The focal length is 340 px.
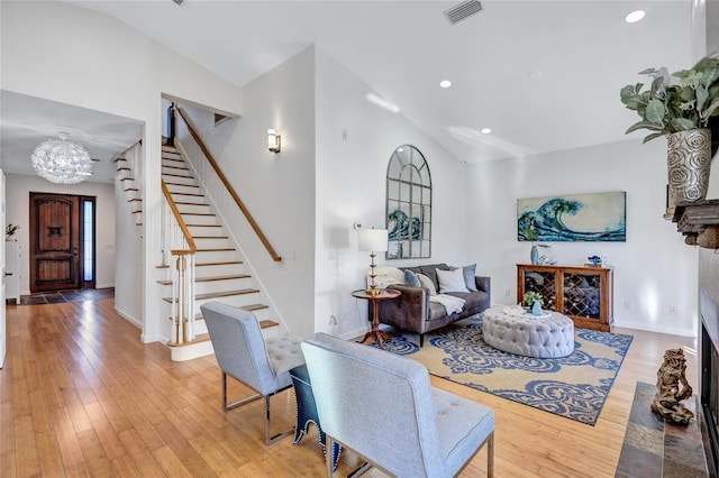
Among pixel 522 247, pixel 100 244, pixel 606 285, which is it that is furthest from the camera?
pixel 100 244

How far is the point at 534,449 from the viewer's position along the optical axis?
85.0 inches

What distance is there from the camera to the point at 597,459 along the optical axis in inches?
81.0

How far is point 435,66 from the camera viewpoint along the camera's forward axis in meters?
4.06

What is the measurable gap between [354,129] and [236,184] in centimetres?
210

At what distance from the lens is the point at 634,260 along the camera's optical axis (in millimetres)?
4945

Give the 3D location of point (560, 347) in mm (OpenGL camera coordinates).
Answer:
(2157, -1166, -3707)

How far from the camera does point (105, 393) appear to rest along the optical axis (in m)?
2.90

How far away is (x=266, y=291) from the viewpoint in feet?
15.4

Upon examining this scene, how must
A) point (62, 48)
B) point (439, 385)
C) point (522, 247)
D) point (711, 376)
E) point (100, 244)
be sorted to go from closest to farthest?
1. point (711, 376)
2. point (439, 385)
3. point (62, 48)
4. point (522, 247)
5. point (100, 244)

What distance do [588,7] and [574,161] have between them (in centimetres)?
296

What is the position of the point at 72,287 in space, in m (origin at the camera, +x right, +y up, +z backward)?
(-6.88, -1.17, -8.27)

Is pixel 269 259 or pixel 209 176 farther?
pixel 209 176

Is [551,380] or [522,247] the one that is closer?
[551,380]

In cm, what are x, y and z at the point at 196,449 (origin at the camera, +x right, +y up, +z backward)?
(-102, -131, -215)

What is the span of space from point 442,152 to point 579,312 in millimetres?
3366

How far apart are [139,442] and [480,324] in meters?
4.29

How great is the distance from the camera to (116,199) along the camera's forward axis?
6.07m

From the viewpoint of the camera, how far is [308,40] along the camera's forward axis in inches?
158

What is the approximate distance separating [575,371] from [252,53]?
16.9 ft

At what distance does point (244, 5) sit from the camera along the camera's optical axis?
11.7 ft

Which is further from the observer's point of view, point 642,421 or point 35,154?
point 35,154

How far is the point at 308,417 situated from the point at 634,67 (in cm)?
450
